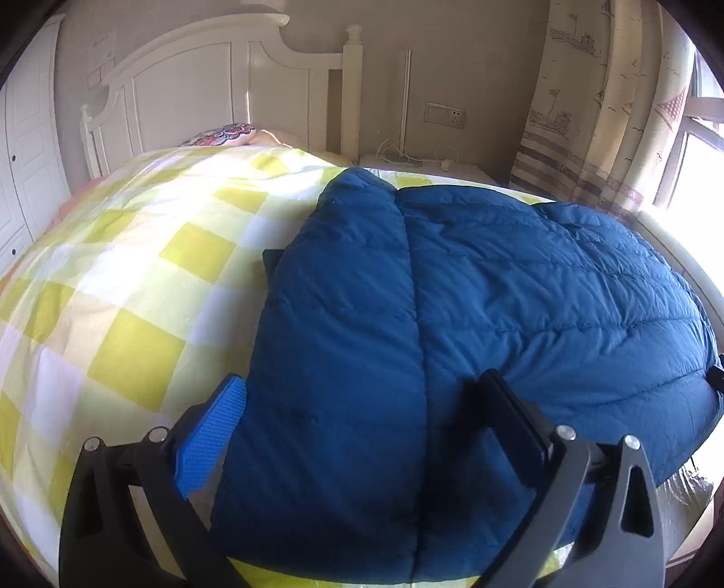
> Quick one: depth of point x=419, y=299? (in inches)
~5.2 inches.
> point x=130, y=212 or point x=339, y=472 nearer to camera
Point x=339, y=472.
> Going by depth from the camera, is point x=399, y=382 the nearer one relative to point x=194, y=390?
Yep.
